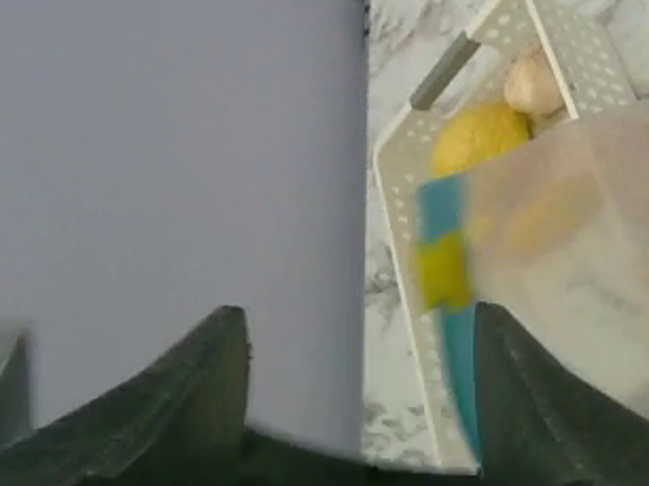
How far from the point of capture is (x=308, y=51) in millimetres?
942

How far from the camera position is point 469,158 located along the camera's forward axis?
60.6 centimetres

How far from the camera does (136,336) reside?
0.79 meters

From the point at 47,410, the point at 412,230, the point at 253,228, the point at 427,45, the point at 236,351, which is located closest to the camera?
the point at 236,351

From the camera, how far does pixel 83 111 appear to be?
81.0cm

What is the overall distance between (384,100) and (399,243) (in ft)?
0.84

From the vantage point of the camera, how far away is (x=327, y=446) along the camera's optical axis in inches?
33.57

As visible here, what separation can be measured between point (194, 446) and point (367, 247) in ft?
2.44

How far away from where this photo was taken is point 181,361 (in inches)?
4.73

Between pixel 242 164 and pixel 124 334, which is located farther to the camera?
pixel 242 164

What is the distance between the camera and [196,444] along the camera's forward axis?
0.362ft

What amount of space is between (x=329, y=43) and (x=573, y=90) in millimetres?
500

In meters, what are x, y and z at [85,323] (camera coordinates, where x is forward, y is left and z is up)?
(0.771, 0.213, -0.072)

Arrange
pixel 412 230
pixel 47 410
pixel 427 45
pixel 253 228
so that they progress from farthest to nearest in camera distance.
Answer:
pixel 253 228 > pixel 427 45 > pixel 47 410 > pixel 412 230

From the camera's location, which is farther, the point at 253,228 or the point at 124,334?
the point at 253,228

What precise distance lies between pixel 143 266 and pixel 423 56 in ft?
1.10

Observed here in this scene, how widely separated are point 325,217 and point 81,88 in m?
0.28

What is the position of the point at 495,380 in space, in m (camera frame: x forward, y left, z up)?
(0.118, -0.025, -0.020)

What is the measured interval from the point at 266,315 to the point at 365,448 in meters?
0.17

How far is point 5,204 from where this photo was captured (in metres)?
0.76

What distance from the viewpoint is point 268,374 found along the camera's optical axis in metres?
0.84

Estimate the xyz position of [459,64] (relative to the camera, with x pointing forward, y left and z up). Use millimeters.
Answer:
(612, -101, 133)

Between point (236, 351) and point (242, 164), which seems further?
point (242, 164)
